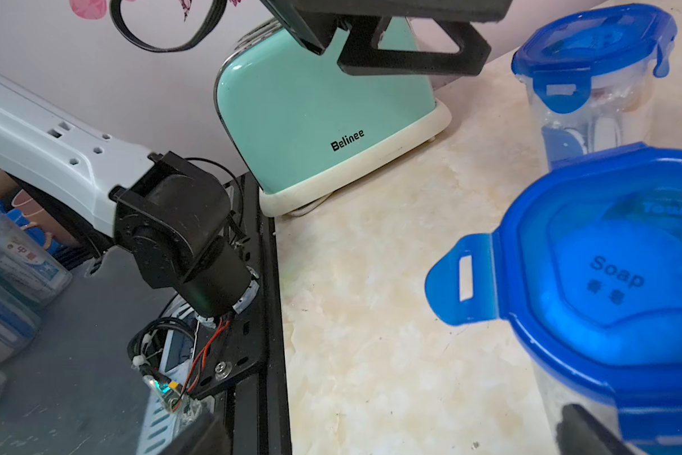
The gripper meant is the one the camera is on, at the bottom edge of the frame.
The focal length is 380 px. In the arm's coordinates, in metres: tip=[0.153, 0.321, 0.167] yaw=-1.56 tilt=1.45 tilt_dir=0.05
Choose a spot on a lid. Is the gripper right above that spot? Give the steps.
Lid: pixel (598, 40)
Going straight down, the gripper lands: below the picture
Gap right in the picture ≈ 0.133 m
Gap up in the picture ≈ 0.195 m
Picture right, in the arm's axes = (cos(yaw), sin(yaw)) = (cos(-1.56), sin(-1.56)) = (0.011, -1.000)
Picture up, in the arm's axes = (-sin(yaw), cos(yaw)) = (1.000, 0.011)
Move = gap right · picture right + gap up · picture up = 0.133 · (0.011, -1.000) + 0.195 · (1.000, 0.011) = (0.196, -0.131) m
Target = tip + move = (0.153, 0.321) + (0.196, -0.131) = (0.349, 0.190) m
Length of the move = √(0.196² + (-0.131)²) = 0.236 m
Lined up (within 0.02 m)? 0.236 ≥ 0.02, so no
